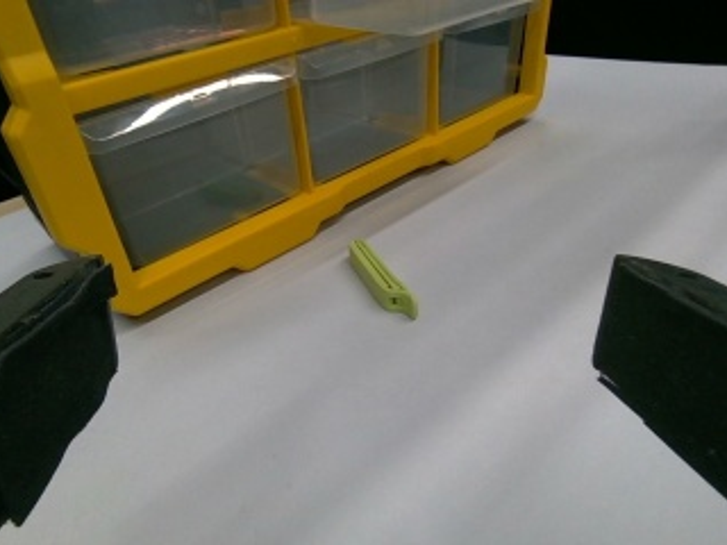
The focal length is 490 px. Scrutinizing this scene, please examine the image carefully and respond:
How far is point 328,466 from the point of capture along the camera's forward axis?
17.1 cm

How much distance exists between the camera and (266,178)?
280mm

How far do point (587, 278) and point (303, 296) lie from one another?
143 mm

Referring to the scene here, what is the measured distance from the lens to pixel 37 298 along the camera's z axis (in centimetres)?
7.2

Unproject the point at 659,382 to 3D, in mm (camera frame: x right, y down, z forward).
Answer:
(45, 17, 79)

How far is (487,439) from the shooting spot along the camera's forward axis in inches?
7.04

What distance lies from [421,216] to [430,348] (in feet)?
0.403

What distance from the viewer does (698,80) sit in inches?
20.94

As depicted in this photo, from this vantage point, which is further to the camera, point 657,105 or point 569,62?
point 569,62

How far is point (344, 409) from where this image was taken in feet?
0.630

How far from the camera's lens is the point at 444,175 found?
1.218 feet

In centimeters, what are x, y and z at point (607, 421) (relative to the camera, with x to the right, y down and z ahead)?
(8.7, 5.4, 18.4)

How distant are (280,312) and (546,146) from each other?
27.5cm

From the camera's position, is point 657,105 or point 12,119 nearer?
point 12,119

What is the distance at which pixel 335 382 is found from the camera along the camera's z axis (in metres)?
0.204

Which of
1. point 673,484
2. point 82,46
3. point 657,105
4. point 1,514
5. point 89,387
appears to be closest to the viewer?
point 1,514

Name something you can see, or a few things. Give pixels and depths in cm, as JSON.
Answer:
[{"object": "green clip", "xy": [382, 278], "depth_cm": 25.1}]

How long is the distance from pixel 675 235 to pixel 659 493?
0.570 feet
